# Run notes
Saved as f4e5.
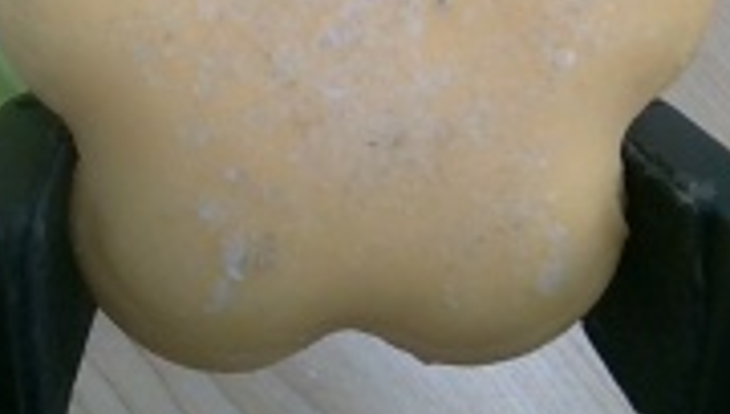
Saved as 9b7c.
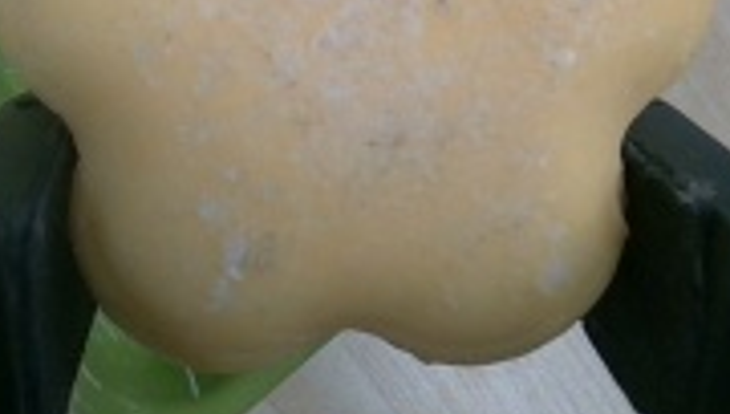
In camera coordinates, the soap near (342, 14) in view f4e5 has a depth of 73mm.
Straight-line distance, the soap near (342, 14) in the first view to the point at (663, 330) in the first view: 40mm.
